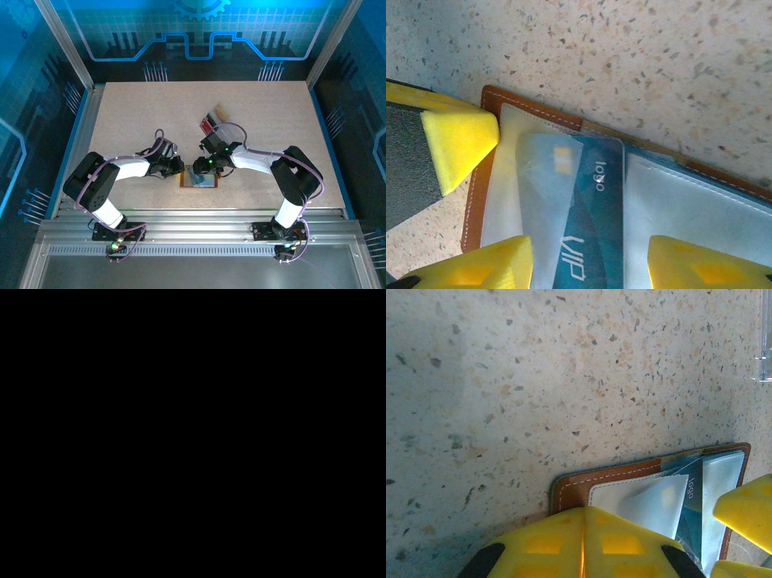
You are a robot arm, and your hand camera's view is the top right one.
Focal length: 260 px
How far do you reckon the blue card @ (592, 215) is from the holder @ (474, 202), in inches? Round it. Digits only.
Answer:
3
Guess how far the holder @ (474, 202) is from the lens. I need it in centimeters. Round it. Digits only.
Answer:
15
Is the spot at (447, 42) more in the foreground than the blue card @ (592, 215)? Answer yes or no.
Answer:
no
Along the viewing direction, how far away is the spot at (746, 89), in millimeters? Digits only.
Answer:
82
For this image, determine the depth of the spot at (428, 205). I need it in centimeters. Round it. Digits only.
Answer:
10
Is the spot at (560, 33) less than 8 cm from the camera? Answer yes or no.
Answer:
no
